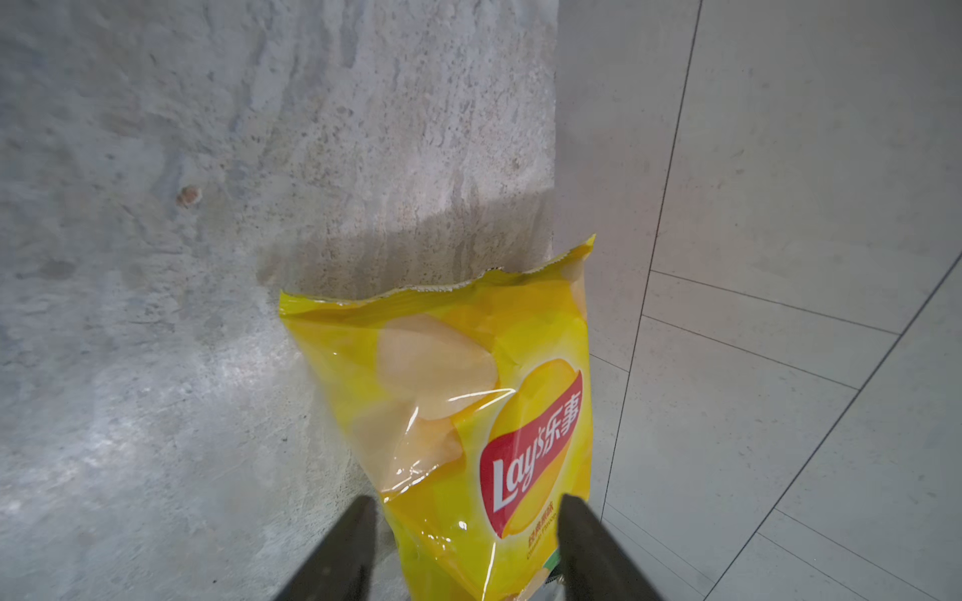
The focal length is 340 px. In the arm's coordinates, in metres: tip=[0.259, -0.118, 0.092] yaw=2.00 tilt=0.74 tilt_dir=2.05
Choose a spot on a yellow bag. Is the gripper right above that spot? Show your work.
Yellow bag: pixel (452, 372)
Where the gripper would land: (406, 439)
Error right in the image ≈ 0.020 m
Error up in the image ≈ 0.018 m
Image right, in the arm's axes = (cos(yaw), sin(yaw)) = (cos(2.00), sin(2.00)) = (-0.416, 0.909)
Image up, in the arm's axes = (-sin(yaw), cos(yaw)) = (-0.909, -0.416)
Move = error right × image right + error up × image up = 0.020 × (-0.416, 0.909) + 0.018 × (-0.909, -0.416) = (-0.025, 0.011) m
Goal = tip + move = (0.259, -0.118) + (-0.025, 0.011) = (0.234, -0.107) m
Length of the move = √((-0.025)² + 0.011²) = 0.027 m
Lined up (within 0.02 m)? 0.027 ≥ 0.02, so no
